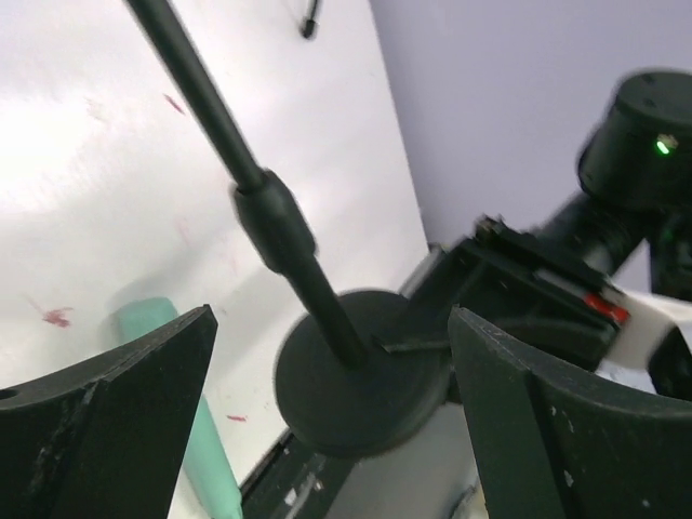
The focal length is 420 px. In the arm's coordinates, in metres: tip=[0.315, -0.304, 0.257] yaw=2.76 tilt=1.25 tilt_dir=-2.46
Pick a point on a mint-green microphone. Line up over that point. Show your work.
Mint-green microphone: pixel (205, 462)
Where the gripper would land: (51, 314)
Error right in the picture ≈ 0.110 m
Error up in the picture ≈ -0.122 m
Picture right, in the arm's axes = (cos(yaw), sin(yaw)) = (cos(2.76), sin(2.76)) = (-0.928, 0.372)
Picture up, in the arm's axes = (-sin(yaw), cos(yaw)) = (-0.372, -0.928)
Move = error right * picture right + error up * picture up = 0.110 * (-0.928, 0.372) + (-0.122) * (-0.372, -0.928) = (-0.057, 0.154) m
New position = tip + move = (0.315, -0.304) + (-0.057, 0.154) = (0.258, -0.150) m
Distance to move = sqrt((-0.057)^2 + 0.154^2) = 0.164 m
Lined up to begin with (within 0.02 m)? 0.164 >= 0.02, so no
